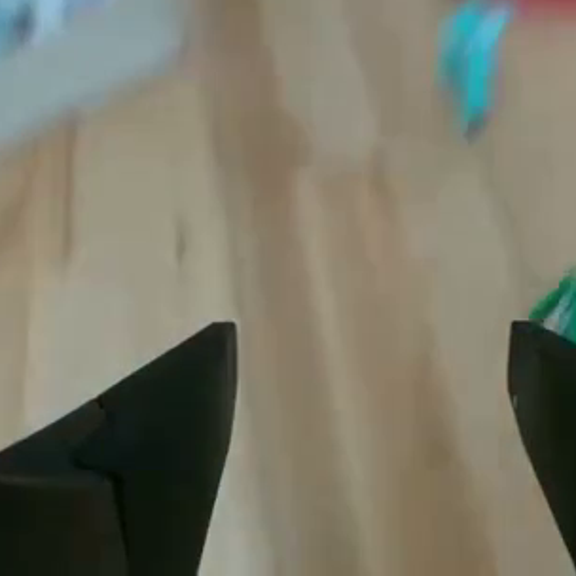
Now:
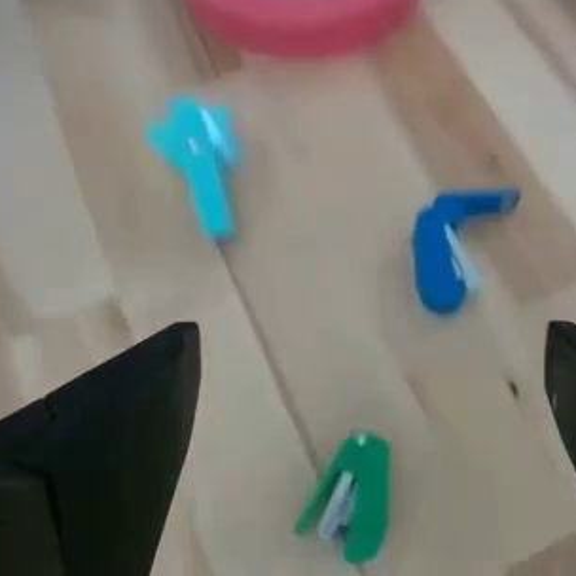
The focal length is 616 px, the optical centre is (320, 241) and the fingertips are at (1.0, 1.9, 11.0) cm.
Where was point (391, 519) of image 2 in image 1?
out of view
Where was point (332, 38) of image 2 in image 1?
out of view
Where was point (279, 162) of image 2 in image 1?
[526, 79]
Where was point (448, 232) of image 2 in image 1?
out of view
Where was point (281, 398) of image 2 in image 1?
[507, 246]
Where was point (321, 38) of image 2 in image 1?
out of view
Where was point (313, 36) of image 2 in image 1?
out of view
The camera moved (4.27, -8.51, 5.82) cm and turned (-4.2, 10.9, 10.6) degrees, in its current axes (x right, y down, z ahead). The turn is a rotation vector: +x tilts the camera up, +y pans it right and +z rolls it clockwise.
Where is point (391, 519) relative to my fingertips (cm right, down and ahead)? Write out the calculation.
In image 1: out of view, so can't triangulate
Depth by eye: about 20.6 cm
Right of the camera = (x - centre x) * depth / focal length = (391 - 320) * 20.6 / 616 = 2.4 cm
Down from the camera = (y - centre y) * depth / focal length = (519 - 241) * 20.6 / 616 = 9.3 cm
From the fingertips = (right, down, depth) - fingertips = (2.4, 9.3, 20.6) - (1.0, 1.9, 11.0) = (1.4, 7.4, 9.6) cm
Would closing now pinch that exact spot? no
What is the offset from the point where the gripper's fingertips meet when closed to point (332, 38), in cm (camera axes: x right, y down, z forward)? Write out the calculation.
In image 1: out of view, so can't triangulate
Depth by eye: about 27.4 cm
Right of the camera = (x - centre x) * depth / focal length = (332 - 320) * 27.4 / 616 = 0.5 cm
Down from the camera = (y - centre y) * depth / focal length = (38 - 241) * 27.4 / 616 = -9.0 cm
From the fingertips = (right, down, depth) - fingertips = (0.5, -9.0, 27.4) - (1.0, 1.9, 11.0) = (-0.5, -10.9, 16.4) cm
Would closing now pinch that exact spot? no
